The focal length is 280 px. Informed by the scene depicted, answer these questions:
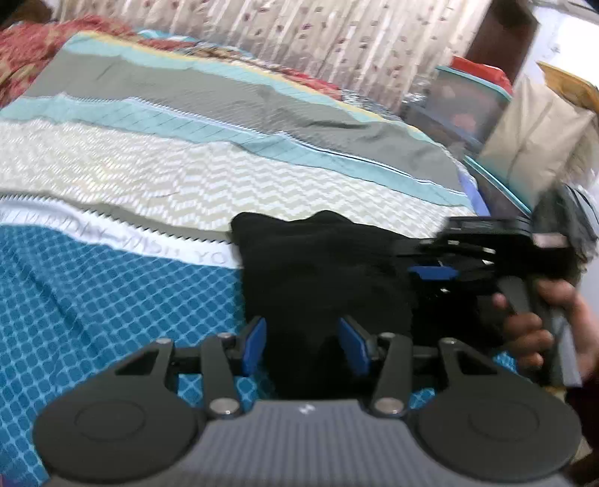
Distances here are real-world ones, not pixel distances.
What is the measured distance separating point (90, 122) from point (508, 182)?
1.216 m

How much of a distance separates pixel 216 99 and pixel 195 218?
0.412 metres

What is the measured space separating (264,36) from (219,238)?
125.5 cm

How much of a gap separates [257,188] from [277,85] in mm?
471

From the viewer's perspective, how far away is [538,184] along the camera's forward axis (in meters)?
0.669

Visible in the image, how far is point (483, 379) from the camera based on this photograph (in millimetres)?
61

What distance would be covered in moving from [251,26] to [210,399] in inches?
57.04

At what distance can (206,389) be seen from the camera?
2.52 inches

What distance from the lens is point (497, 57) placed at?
111.5cm

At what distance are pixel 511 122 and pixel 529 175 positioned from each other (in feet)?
0.736

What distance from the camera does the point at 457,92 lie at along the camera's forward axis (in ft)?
3.451

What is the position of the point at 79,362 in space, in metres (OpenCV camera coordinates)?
(-0.161, 0.076, 0.136)

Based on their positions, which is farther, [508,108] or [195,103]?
[508,108]

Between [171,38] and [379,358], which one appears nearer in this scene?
[379,358]

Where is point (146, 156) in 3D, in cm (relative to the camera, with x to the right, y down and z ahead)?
(-25.0, -15.5, 36.4)

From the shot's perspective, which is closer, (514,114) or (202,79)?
(202,79)

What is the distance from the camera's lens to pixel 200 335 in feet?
0.665

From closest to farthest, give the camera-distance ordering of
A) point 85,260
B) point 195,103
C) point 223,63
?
point 85,260
point 195,103
point 223,63

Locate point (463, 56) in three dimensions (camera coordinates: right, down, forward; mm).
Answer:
(941, -1198, 1145)

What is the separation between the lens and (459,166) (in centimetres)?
87.0

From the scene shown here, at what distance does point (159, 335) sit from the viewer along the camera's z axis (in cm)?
18.6

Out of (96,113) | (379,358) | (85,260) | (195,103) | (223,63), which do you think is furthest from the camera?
(223,63)

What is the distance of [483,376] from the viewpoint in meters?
0.062
